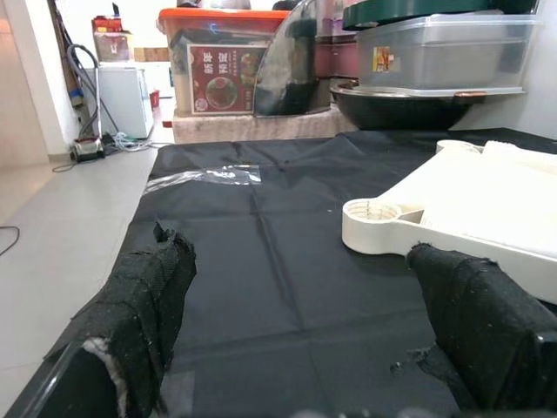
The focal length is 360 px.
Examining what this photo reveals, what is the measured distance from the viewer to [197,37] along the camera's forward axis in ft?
2.845

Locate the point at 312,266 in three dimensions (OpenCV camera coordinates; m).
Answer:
(0.024, 0.047, 0.289)

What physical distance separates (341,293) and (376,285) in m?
0.029

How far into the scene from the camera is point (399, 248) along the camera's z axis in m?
0.298

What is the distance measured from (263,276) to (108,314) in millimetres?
215

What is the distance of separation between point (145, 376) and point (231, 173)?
0.432 meters

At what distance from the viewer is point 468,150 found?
0.492m

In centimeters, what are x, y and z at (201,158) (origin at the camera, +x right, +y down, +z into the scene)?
(-13.0, -8.1, 56.7)

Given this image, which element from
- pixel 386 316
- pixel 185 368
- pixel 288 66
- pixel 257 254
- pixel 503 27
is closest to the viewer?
pixel 185 368

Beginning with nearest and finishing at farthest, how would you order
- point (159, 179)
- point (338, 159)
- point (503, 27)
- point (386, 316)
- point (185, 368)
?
point (185, 368) → point (386, 316) → point (159, 179) → point (338, 159) → point (503, 27)

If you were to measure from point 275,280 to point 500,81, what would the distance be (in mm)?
693

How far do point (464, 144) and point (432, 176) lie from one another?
0.529ft

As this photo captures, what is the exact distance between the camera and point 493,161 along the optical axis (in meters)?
0.450

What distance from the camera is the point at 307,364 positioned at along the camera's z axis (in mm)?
199

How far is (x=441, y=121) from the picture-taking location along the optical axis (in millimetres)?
718

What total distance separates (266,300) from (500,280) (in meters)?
0.192

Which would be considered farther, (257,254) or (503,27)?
(503,27)

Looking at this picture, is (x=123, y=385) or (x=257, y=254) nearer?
(x=123, y=385)

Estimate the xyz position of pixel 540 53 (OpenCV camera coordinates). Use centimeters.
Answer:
(49.6, -29.8, 68.0)

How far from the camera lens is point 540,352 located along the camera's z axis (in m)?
0.059

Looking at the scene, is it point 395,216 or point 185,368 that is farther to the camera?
point 395,216

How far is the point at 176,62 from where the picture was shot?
89.9 cm

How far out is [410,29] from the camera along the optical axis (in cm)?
66.6
